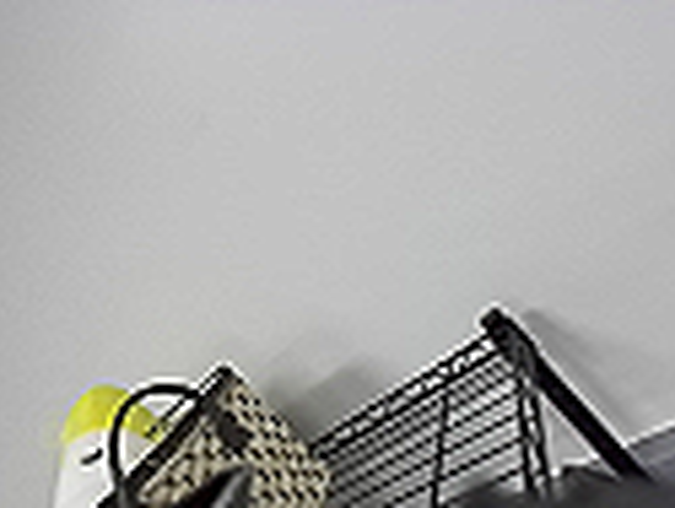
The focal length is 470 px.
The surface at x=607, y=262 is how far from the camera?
Estimated at 468 millimetres.

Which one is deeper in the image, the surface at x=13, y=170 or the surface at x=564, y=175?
The surface at x=13, y=170, by depth.

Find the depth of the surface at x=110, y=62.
About 571 millimetres.

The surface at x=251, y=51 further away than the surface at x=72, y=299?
No

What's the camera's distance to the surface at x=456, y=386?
The surface at x=456, y=386 sits about 569 millimetres away.

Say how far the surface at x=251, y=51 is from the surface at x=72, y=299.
~512 millimetres

